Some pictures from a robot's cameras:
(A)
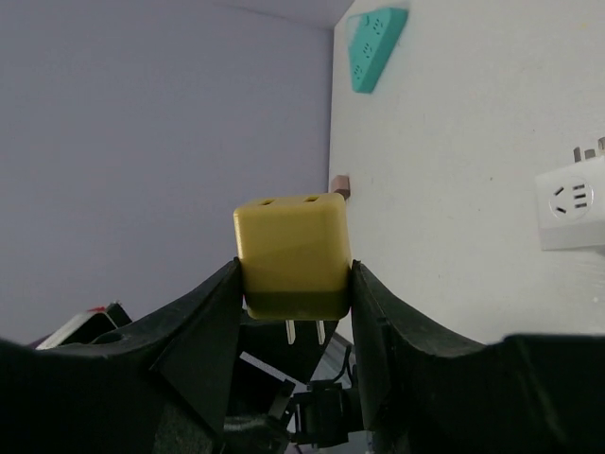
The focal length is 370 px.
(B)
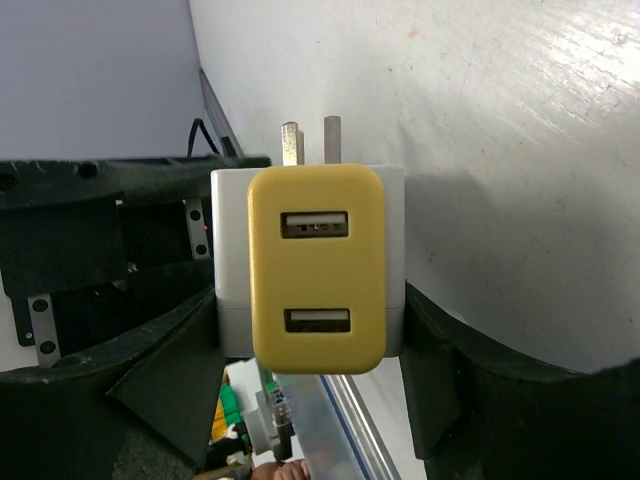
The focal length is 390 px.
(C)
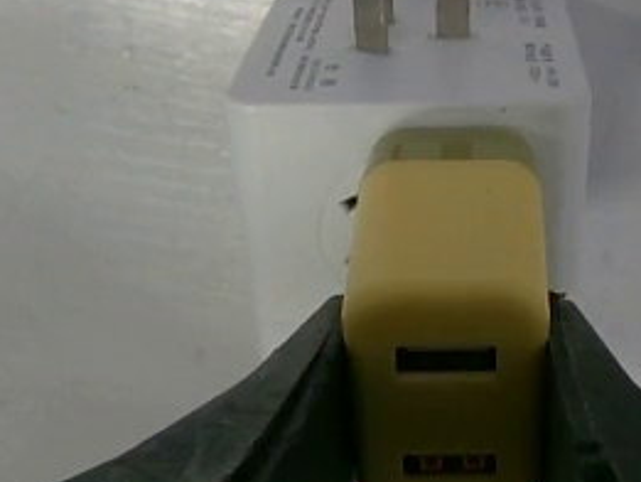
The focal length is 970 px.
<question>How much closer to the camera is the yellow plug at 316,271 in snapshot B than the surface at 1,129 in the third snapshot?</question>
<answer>11.0 cm</answer>
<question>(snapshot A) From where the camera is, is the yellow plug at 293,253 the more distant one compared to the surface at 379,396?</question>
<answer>yep</answer>
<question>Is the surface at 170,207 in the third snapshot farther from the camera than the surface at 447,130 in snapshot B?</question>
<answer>yep</answer>
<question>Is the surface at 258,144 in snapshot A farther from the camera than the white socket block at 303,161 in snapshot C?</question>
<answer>yep</answer>
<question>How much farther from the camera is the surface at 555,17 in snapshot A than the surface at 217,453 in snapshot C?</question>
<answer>24.8 cm</answer>
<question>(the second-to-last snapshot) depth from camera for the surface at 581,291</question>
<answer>approximately 9.2 cm</answer>
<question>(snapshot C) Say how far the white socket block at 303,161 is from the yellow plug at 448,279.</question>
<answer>approximately 3.8 cm</answer>
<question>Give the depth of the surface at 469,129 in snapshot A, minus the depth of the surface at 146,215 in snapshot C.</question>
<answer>21.7 cm</answer>
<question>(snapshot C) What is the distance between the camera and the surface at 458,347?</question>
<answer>approximately 12.0 cm</answer>
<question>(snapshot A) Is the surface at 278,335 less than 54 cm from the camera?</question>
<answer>yep</answer>
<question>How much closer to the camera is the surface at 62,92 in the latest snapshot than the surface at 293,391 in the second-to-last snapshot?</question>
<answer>42.4 cm</answer>
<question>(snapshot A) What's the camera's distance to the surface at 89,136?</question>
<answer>approximately 73.0 cm</answer>
